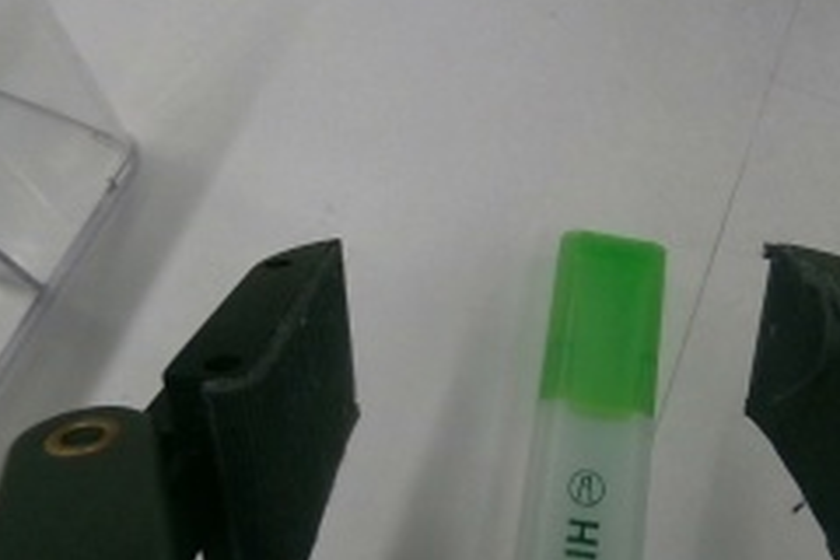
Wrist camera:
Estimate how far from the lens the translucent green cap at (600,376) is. The depth is 149 millimetres.
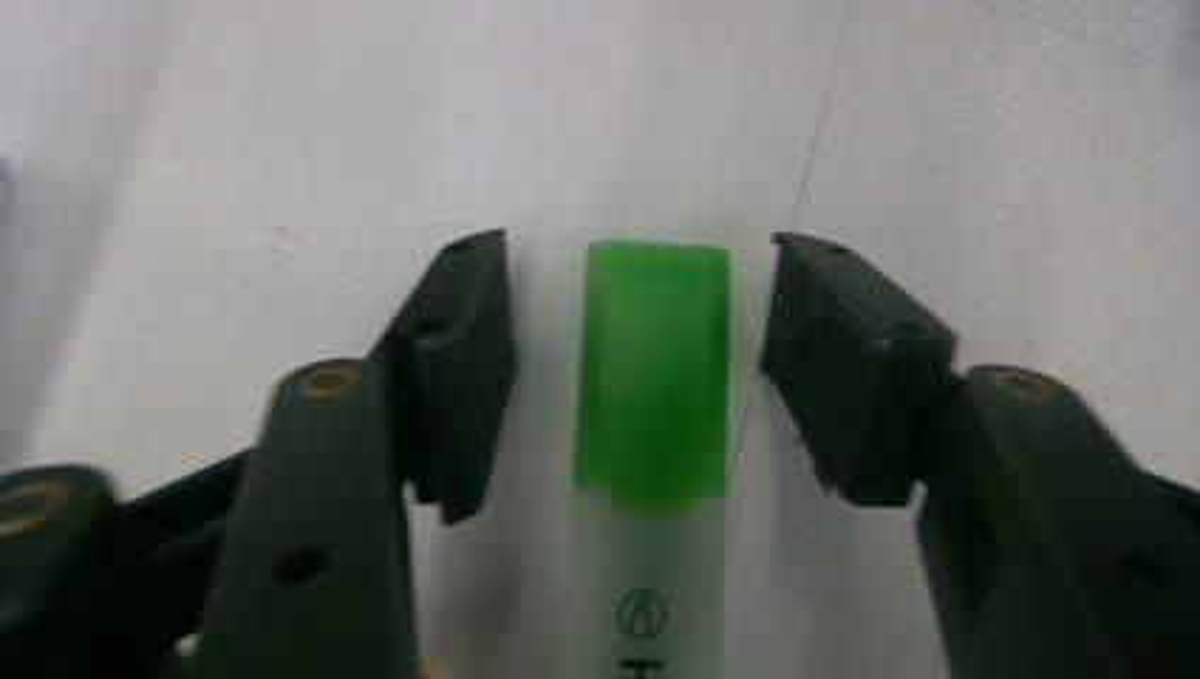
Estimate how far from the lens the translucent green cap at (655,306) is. The depth is 91 millimetres.
